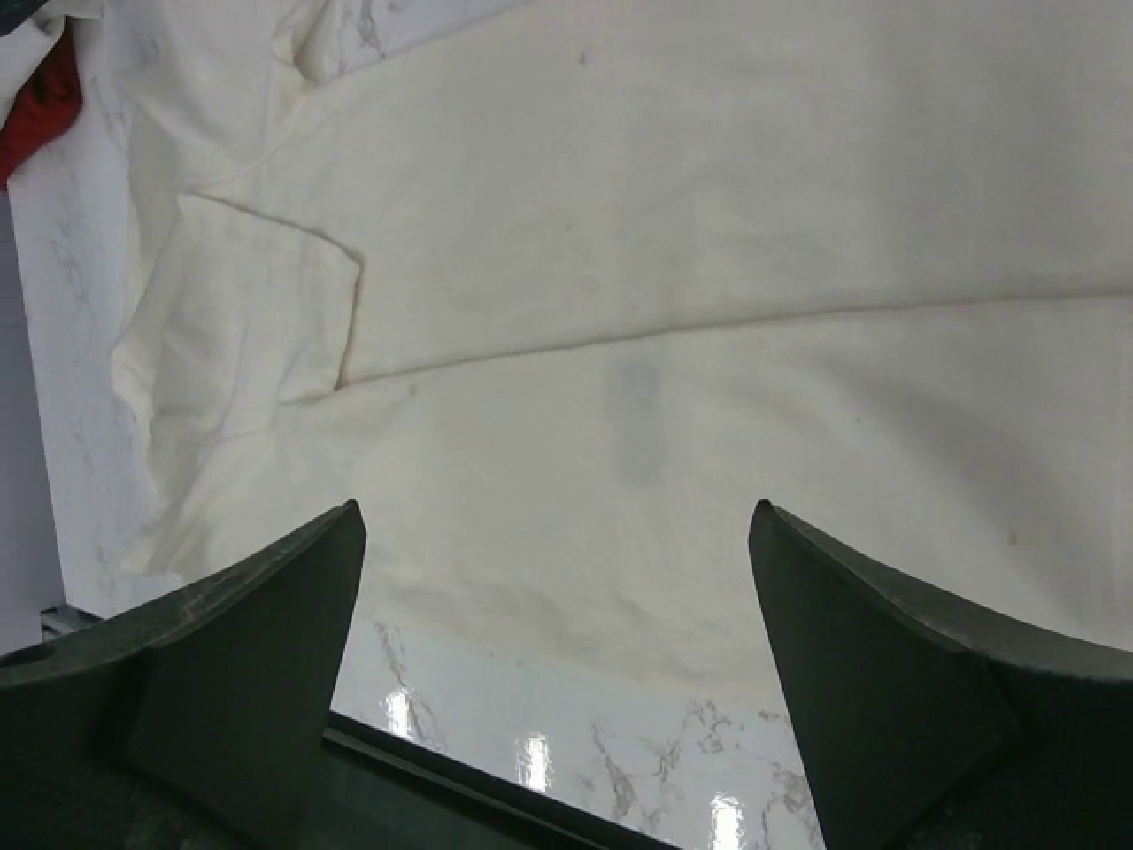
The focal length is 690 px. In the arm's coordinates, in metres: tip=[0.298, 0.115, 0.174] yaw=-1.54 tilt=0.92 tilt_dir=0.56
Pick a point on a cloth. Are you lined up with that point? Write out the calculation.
Cloth: at (698, 261)
Going straight down, the gripper lands at: (775, 439)
Error right in the image ≈ -0.034 m
Error up in the image ≈ 0.074 m
Image right, in the arm's axes = (cos(yaw), sin(yaw)) = (cos(-1.54), sin(-1.54)) = (0.031, -1.000)
Image up, in the arm's axes = (-sin(yaw), cos(yaw)) = (1.000, 0.031)
Move = error right * image right + error up * image up = -0.034 * (0.031, -1.000) + 0.074 * (1.000, 0.031) = (0.073, 0.036) m
Goal = tip + move = (0.298, 0.115) + (0.073, 0.036) = (0.371, 0.151) m
Length of the move = sqrt(0.073^2 + 0.036^2) = 0.081 m
Lined up (within 0.02 m)? 0.081 >= 0.02, so no
